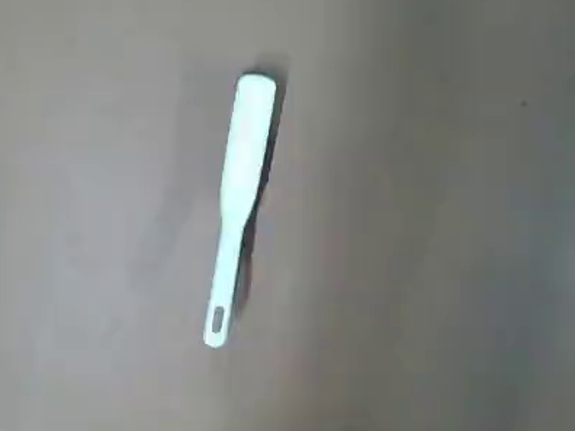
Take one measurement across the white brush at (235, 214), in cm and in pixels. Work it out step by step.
Actual size ≈ 27.5 cm
Edges: (214, 347), (258, 75)
Size in pixels = √((258 − 214)² + (347 − 75)²) = 276 px
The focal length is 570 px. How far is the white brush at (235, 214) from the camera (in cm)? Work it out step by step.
Distance from the camera = focal length × actual size ÷ size in pixels = 570 × 27.5 ÷ 276 = 56.8 cm
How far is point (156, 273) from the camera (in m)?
0.650
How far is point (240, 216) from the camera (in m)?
0.585
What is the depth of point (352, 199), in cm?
62.1
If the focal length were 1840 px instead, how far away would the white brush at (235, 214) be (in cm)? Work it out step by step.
Distance from the camera = focal length × actual size ÷ size in pixels = 1840 × 27.5 ÷ 276 = 183.3 cm
